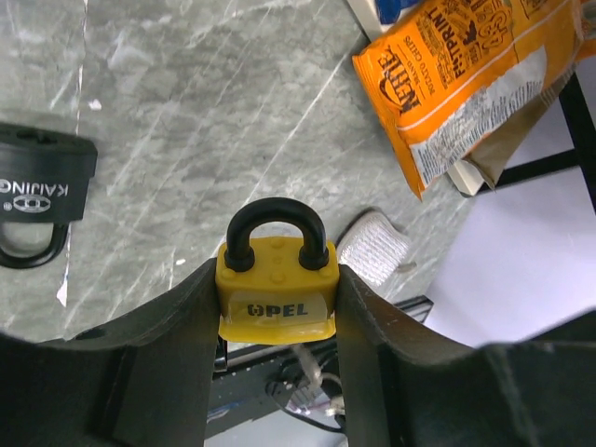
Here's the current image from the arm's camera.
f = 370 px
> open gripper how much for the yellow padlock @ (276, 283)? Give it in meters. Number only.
0.04
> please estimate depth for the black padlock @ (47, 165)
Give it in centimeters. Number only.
19
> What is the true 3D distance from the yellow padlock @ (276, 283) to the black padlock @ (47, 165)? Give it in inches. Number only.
6
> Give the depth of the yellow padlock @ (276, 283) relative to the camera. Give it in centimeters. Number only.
12
